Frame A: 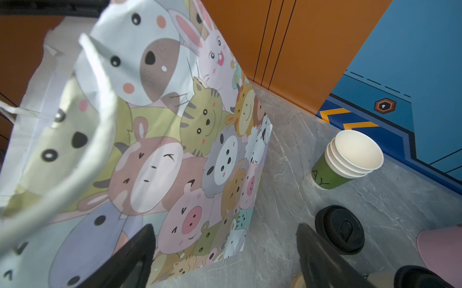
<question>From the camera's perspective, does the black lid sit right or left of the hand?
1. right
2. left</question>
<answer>1</answer>
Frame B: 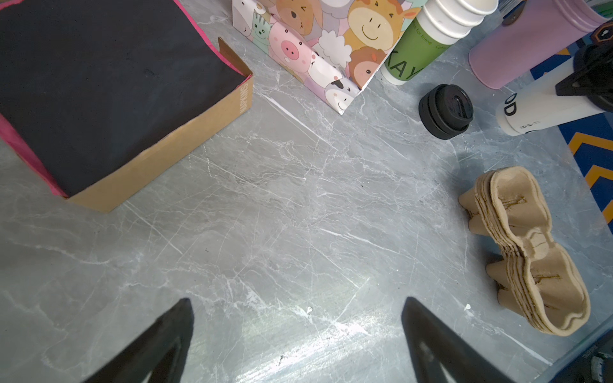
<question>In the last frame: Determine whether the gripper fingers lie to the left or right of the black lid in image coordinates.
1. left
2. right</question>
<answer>1</answer>
